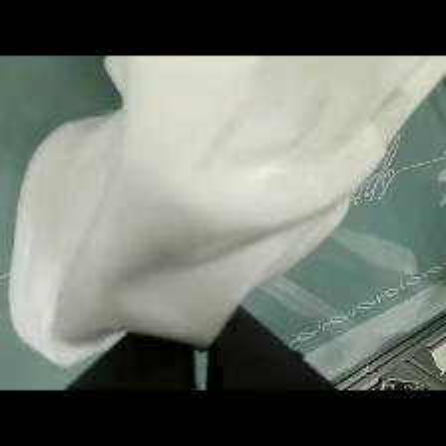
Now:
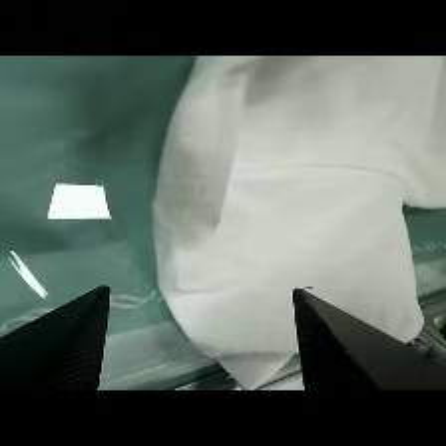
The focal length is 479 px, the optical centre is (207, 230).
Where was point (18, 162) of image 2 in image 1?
out of view
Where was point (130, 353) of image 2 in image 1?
out of view
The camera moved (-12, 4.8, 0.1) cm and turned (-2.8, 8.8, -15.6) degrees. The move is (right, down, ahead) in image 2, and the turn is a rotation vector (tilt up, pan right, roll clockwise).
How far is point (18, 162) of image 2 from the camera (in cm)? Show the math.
Match in image 1: out of view, so can't triangulate
Depth ≈ 14.9 cm
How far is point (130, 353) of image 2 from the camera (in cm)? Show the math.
Match in image 1: out of view, so can't triangulate
Depth ≈ 24.8 cm
